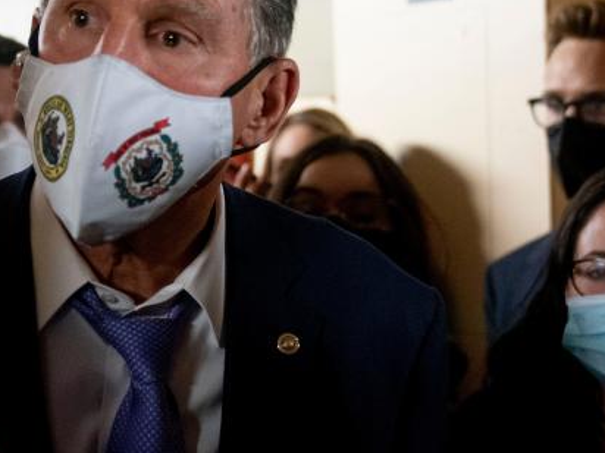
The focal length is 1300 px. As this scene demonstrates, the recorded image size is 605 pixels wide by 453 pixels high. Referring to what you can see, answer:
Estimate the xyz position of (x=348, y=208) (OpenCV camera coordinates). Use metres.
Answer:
(0.11, -0.04, 3.07)

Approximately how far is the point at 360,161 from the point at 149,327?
177 centimetres

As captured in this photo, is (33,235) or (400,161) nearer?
(33,235)

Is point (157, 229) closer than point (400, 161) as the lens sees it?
Yes

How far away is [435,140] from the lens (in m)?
4.05

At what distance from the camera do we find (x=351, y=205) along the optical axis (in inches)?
121

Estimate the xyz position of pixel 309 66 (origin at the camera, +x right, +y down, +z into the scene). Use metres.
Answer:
(0.02, -0.58, 4.70)

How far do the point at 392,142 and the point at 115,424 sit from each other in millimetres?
2890

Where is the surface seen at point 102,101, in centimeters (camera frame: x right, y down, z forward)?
(-21, -13, 135)

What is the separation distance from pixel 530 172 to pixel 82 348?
2.58m

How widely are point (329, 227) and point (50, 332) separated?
35cm

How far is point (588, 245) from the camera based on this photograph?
236cm

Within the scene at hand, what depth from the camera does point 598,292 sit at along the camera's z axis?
2.31 meters

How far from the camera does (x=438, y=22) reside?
13.1 ft

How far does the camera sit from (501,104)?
3.89m

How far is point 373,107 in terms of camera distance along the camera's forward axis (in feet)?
13.8

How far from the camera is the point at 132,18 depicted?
1373 millimetres

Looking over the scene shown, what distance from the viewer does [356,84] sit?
4.24 m

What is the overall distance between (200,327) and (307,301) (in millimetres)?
122

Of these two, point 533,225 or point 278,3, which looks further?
point 533,225

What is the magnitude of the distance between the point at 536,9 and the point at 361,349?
2506 millimetres
